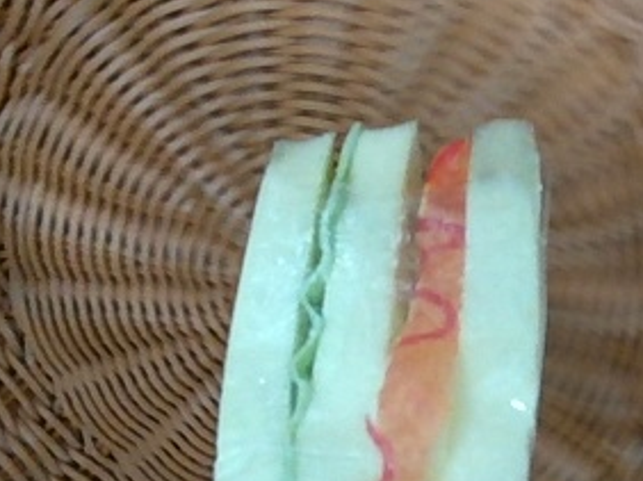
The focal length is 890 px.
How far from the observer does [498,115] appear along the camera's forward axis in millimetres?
245

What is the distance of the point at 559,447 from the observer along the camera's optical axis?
10.50 inches

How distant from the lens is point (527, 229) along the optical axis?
14.6cm

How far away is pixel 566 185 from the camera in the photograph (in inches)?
9.58

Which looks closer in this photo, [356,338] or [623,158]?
[356,338]

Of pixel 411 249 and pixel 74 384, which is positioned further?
pixel 74 384

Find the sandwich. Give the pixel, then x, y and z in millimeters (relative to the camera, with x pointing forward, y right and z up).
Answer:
(377, 452), at (126, 8, -31)

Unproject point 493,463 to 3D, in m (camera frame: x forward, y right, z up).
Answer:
(0.124, 0.025, -0.032)

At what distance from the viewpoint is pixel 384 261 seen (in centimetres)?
14.5

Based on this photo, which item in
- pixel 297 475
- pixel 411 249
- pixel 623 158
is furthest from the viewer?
pixel 623 158

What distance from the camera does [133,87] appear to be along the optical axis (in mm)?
274

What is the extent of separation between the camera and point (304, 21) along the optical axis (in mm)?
254

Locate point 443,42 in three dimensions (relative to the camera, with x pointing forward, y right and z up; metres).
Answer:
(0.245, 0.034, 0.054)

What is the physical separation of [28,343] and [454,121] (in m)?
0.16

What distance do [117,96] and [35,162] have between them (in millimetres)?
37

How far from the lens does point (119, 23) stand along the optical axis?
0.27 meters

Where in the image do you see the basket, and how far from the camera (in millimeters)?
(5, 201), 300 millimeters

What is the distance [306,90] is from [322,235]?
119mm

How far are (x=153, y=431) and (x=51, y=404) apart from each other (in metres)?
0.04
